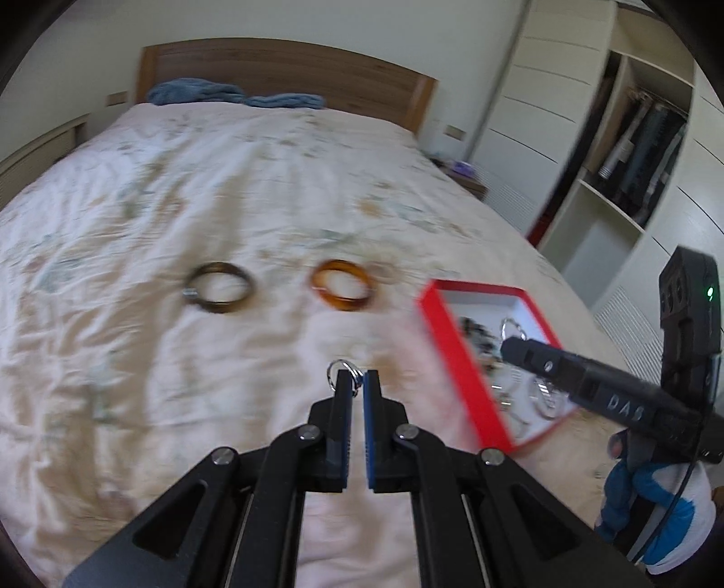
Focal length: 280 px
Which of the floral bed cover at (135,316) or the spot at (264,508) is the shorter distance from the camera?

The spot at (264,508).

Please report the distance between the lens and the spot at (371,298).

Depth: 31.7 cm.

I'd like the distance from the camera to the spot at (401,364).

The depth is 27.4 cm.

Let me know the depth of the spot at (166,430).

I'd say 16.0 cm.

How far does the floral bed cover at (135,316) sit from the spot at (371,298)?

Straight line: 25.4 cm.

